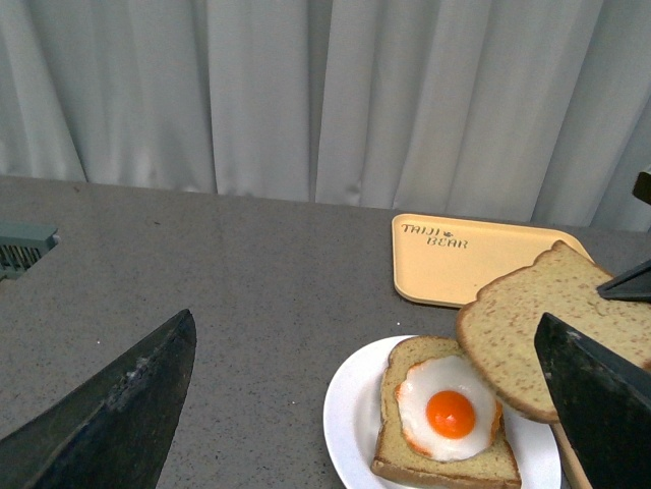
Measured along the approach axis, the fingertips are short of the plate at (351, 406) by 17 centimetres.
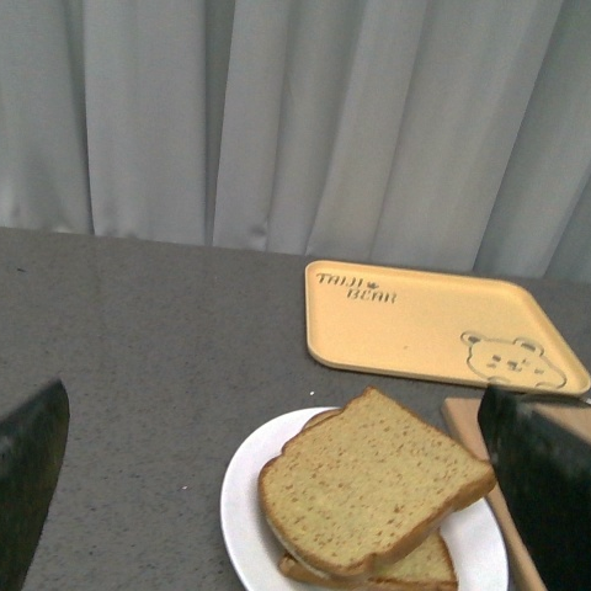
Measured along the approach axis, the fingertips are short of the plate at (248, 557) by 12 centimetres.
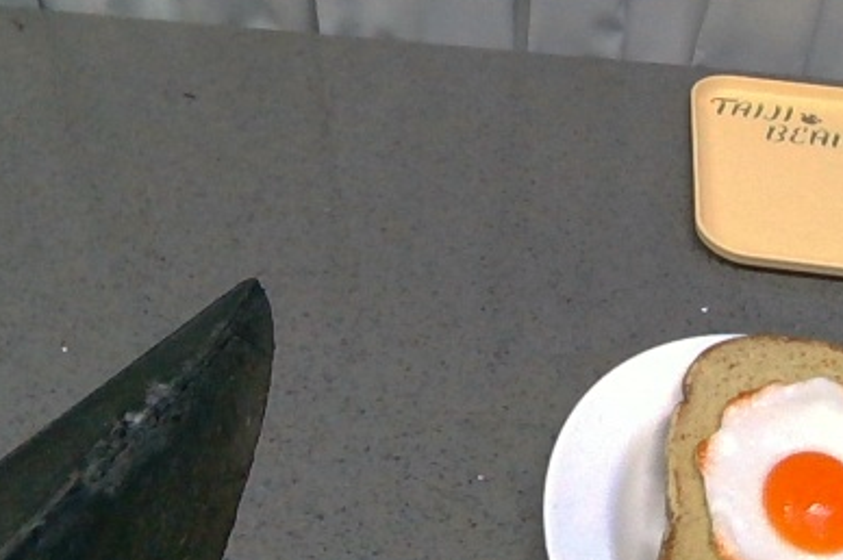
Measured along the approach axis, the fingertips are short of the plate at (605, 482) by 17 centimetres.
